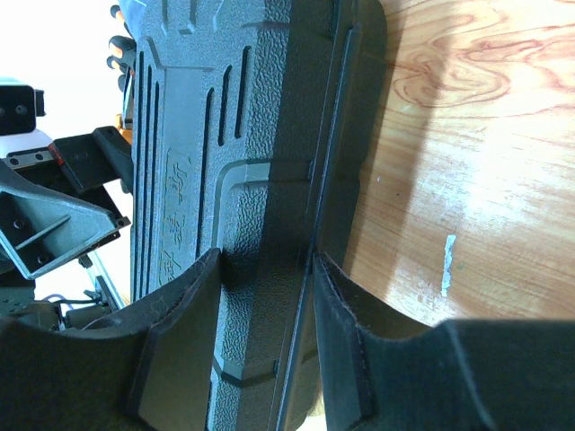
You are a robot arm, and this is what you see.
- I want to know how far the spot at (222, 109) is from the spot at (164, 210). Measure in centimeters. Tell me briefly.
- About 7.8 cm.
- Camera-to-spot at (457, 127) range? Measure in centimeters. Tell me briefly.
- The spot at (457, 127) sits about 13.0 cm away.
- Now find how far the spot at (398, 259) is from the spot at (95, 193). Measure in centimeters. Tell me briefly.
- Close to 28.2 cm.
